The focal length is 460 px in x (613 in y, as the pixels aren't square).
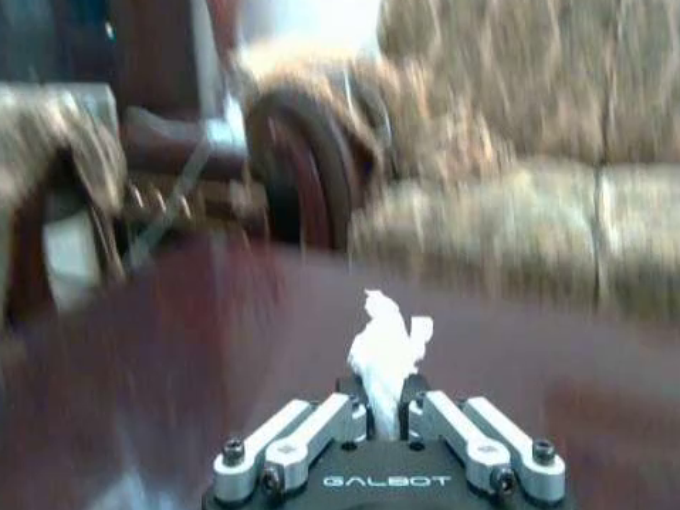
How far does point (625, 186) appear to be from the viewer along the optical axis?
3.716 feet

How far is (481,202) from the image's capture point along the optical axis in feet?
3.40

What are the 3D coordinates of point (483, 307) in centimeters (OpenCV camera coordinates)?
(16.8, 4.5, 53.8)

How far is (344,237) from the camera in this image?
3.693 feet

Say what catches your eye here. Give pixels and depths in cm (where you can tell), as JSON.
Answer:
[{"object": "dark glossy tabletop", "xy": [173, 372], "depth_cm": 45.5}, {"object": "patterned sofa", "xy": [599, 174], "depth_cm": 127.4}, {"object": "white paper ball", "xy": [386, 347]}]

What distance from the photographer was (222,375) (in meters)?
0.45

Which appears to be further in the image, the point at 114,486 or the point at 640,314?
the point at 640,314

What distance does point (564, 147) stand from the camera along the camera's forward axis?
4.381 feet

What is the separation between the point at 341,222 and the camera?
1.13m

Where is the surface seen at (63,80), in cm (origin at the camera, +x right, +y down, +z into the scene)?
(-135.8, -64.4, 226.5)

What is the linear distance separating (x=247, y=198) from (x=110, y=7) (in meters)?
1.31

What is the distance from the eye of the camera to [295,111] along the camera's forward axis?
1.12 metres

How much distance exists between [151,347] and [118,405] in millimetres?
81

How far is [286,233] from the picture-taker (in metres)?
1.27

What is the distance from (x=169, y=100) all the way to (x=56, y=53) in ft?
1.90

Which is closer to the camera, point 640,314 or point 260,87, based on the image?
point 640,314

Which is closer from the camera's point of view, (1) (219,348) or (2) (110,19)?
(1) (219,348)

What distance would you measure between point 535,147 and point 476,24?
0.34m
